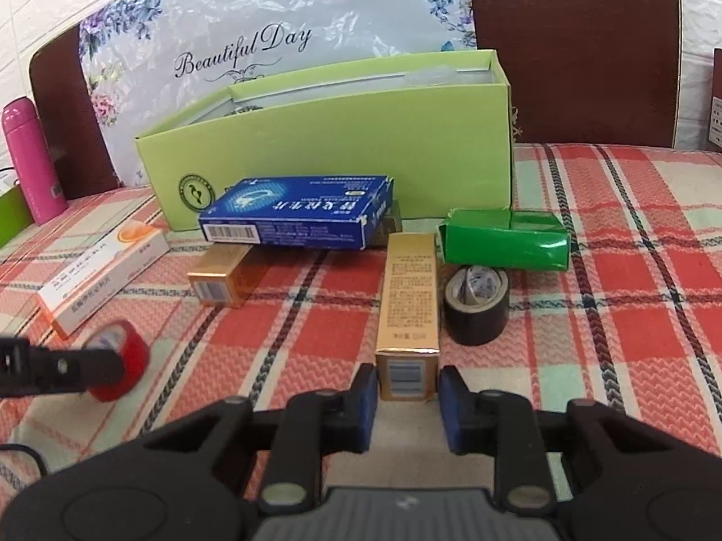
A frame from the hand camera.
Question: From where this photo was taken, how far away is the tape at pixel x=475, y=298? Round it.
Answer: 7 inches or so.

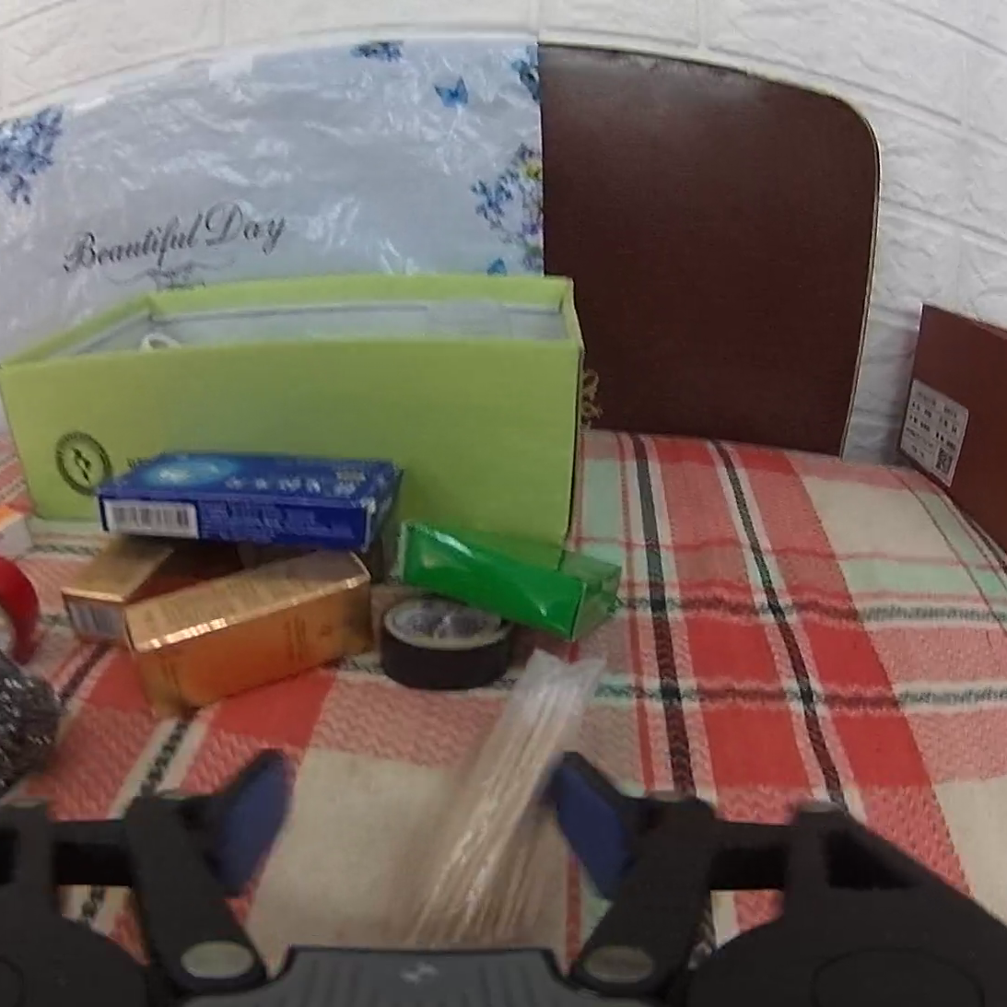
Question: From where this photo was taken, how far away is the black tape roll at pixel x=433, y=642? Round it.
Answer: 8 inches or so.

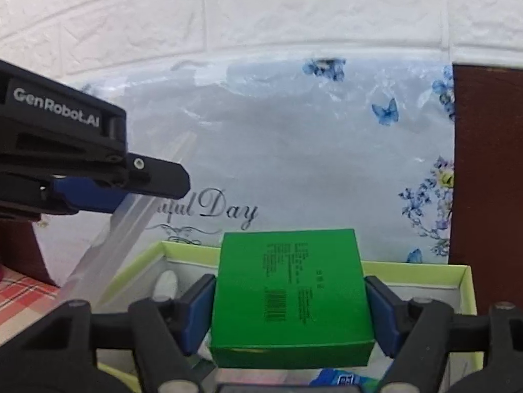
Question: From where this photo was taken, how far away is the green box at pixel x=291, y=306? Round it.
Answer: 5 inches or so.

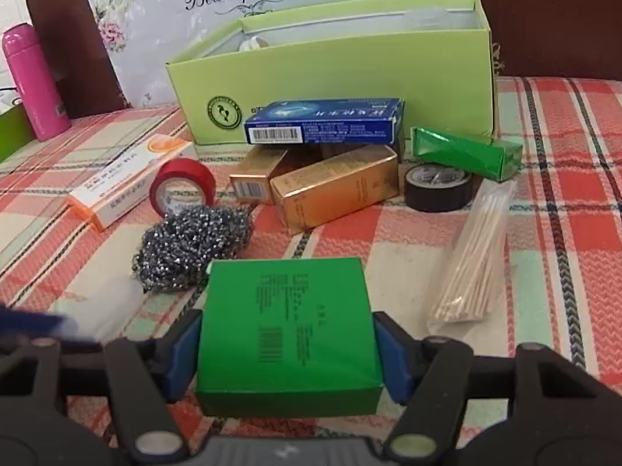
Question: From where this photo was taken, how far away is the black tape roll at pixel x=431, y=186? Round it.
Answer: 10 inches or so.

